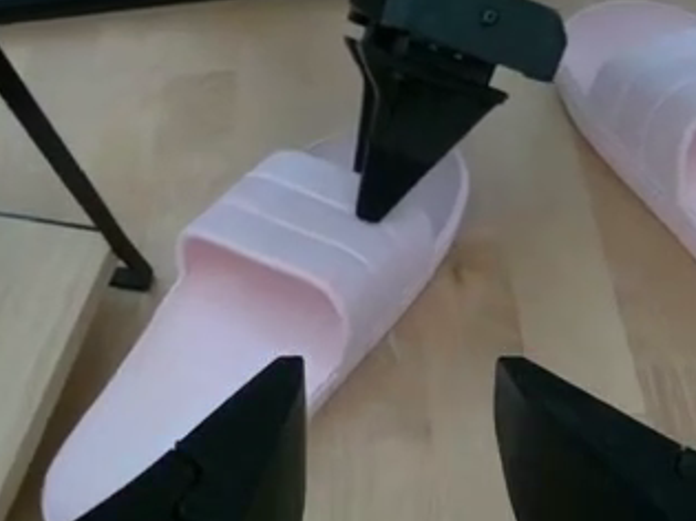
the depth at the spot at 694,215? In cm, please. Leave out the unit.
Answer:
33
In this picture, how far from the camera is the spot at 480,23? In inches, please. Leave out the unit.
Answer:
9
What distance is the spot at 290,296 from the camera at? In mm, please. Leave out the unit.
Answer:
327
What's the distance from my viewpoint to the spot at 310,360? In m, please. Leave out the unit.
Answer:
0.32
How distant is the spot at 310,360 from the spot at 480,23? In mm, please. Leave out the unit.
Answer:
161
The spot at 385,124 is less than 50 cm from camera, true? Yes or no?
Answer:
Yes
